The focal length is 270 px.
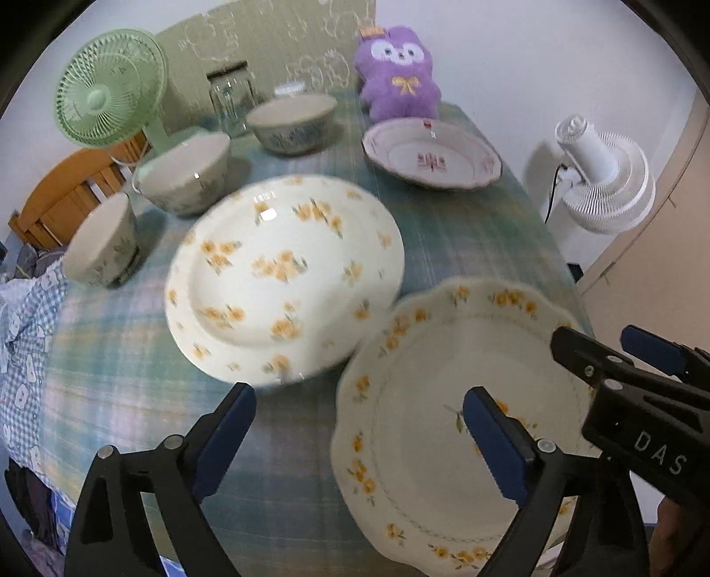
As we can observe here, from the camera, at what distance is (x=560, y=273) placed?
23.1cm

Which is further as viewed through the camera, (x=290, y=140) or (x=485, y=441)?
(x=290, y=140)

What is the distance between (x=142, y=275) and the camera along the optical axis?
0.805 ft

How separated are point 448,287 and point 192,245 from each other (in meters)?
0.225

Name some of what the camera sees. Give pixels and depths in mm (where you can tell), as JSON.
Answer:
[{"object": "wooden chair", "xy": [66, 199]}, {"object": "green desk fan", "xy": [111, 89]}, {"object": "round yellow-flowered plate", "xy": [284, 275], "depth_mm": 228}, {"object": "purple plush toy", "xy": [399, 75]}, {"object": "glass jar", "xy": [231, 102]}, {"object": "pink-flowered plate", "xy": [432, 155], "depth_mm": 316}]

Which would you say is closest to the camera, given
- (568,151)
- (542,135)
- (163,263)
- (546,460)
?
(546,460)

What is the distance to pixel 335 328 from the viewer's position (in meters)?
0.175

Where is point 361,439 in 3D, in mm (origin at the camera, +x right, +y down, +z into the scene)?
(2, 75, 146)

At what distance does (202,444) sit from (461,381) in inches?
6.34

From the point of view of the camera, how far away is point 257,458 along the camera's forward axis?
16.5 centimetres

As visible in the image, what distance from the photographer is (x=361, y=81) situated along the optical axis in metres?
0.411

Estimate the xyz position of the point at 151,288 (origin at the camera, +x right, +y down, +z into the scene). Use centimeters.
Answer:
(-22.7, -2.3, 23.6)

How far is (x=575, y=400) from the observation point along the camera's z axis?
148 millimetres

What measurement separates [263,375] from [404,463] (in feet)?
0.343

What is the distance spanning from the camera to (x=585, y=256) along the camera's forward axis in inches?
37.27

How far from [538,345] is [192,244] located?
310mm

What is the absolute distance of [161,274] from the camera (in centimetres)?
24.4

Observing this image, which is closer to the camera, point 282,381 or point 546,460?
point 546,460
